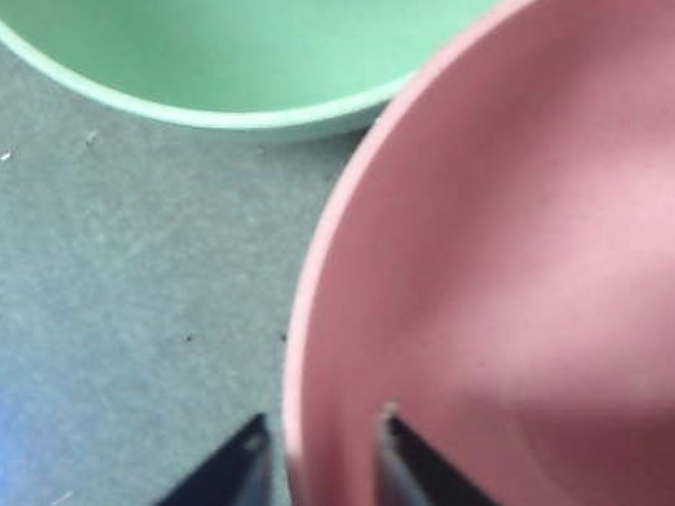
Q1. What distance separates pixel (x=485, y=405) from the camera?
A) 32.7 centimetres B) 111.3 centimetres C) 60.3 centimetres D) 17.7 centimetres
A1. D

Q2. Can you tell how far pixel (x=27, y=309) is from the camera?
A) 78.9 centimetres B) 11.1 centimetres C) 41.0 centimetres D) 21.4 centimetres
A2. D

Q3. I want to know how far pixel (x=463, y=116) is from the camera.
A) 6.2 centimetres B) 12.9 centimetres
A3. B

Q4. What is the depth value of pixel (x=342, y=228)?
A) 20.8 centimetres B) 11.6 centimetres
A4. B

Q5. For this image, determine the depth of pixel (x=189, y=165).
A) 21.3 centimetres B) 11.3 centimetres
A5. A

